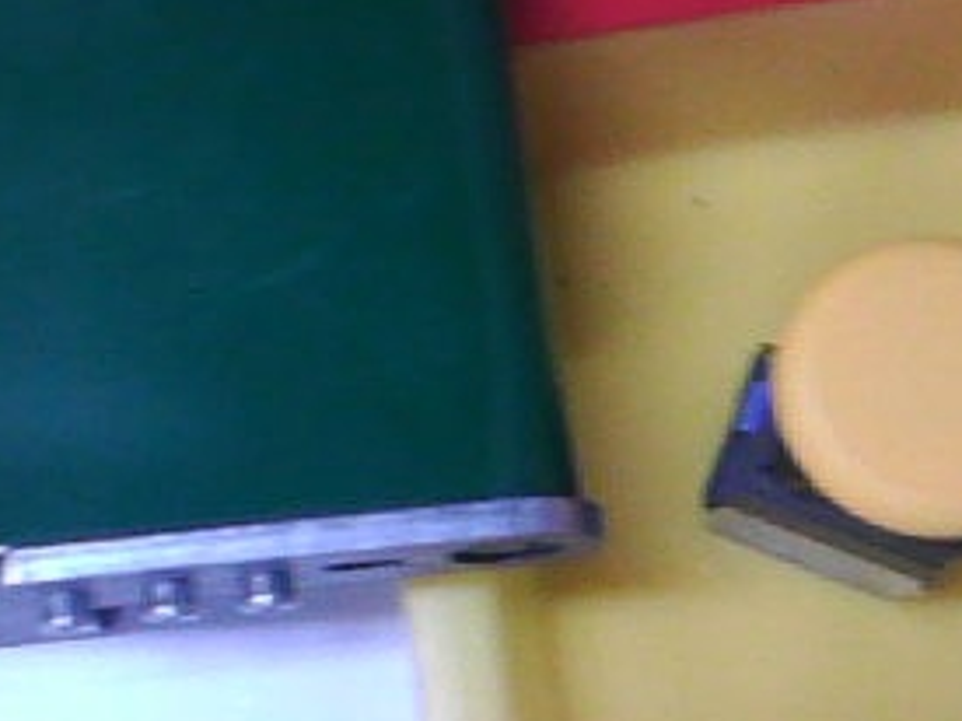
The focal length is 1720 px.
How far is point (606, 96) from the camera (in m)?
0.29
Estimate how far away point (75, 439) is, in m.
0.24
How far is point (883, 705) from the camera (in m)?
0.28
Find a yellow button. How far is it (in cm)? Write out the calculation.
Position in the image: (925, 362)
Edges: (930, 239), (930, 537)
Size in pixels = 537 - 239 = 298 px
True size ≈ 3.8 cm
Depth = focal length * true size / size in pixels = 1720 * 3.8 / 298 = 21.9 cm
